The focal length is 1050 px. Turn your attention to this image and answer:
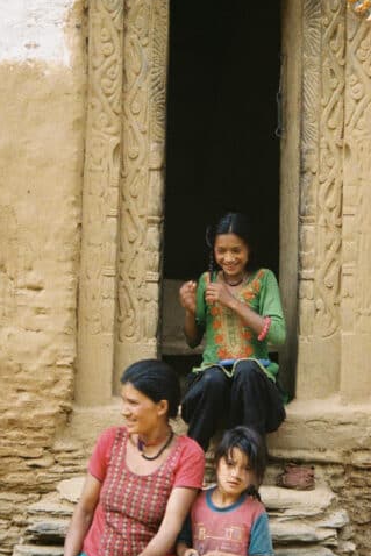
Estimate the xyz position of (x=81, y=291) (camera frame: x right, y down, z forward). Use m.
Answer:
(-0.55, 0.07, 5.58)

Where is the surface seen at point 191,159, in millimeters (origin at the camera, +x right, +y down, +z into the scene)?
(55, -1055, 9514)

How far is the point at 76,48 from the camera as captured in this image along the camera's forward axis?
18.3 feet

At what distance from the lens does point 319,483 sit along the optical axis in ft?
17.5

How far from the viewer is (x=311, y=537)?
460cm

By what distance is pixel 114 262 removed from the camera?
18.3ft

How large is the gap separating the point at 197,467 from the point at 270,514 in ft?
2.15

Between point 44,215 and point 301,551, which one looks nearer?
point 301,551

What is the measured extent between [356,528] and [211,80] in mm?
5173

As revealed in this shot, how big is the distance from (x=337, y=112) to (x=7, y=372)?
223 cm

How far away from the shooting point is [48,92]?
5552 millimetres

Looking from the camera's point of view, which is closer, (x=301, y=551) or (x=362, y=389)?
(x=301, y=551)

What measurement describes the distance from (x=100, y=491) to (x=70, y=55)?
237 cm

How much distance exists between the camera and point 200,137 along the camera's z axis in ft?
31.2

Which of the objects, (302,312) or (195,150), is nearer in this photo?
(302,312)

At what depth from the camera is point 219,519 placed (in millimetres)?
4279

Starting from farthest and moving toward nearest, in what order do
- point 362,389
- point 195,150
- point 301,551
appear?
point 195,150
point 362,389
point 301,551

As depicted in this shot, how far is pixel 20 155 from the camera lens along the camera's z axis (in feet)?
18.2

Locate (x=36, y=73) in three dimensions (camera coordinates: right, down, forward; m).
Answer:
(-0.77, -1.06, 5.57)

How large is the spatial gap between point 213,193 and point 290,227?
369 cm

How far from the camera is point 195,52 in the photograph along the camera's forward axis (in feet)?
31.1

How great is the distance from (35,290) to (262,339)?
1.22 metres

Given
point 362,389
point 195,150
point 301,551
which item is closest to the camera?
point 301,551
